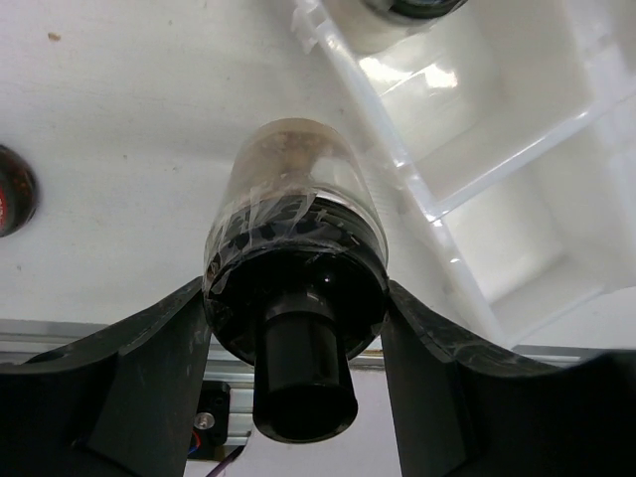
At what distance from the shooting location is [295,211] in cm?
11.7

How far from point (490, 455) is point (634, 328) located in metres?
0.451

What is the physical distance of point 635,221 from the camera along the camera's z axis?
0.250 metres

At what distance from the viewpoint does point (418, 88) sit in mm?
277

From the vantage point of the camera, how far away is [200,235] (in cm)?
29.7

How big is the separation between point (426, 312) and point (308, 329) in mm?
32

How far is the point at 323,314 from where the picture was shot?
0.347 ft

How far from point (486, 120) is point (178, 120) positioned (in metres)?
0.223

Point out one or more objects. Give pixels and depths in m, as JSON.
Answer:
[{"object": "pale black-capped bottle", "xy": [294, 229], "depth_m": 0.111}, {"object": "tray", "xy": [497, 149], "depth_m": 0.227}]

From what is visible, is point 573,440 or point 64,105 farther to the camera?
point 64,105

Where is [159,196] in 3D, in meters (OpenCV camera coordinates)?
(-0.110, -0.033, 0.282)

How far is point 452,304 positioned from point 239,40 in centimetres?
27.5

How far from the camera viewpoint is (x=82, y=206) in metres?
0.278

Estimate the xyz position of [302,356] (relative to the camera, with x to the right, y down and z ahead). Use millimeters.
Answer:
(-2, 28, 95)

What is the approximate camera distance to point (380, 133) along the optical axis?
207 mm

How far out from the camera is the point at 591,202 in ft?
0.876

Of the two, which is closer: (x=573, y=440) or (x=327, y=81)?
(x=573, y=440)
